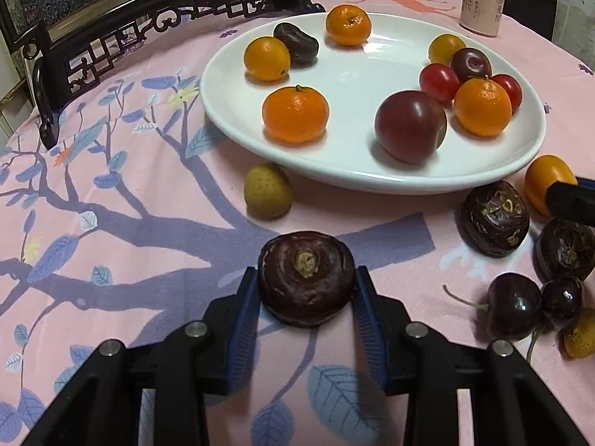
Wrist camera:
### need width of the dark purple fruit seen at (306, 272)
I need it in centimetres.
Approx. 3.8 centimetres

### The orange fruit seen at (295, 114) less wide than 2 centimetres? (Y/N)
N

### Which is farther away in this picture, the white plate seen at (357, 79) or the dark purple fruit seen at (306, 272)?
The white plate

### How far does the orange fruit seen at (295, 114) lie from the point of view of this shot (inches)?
Approx. 6.1 inches

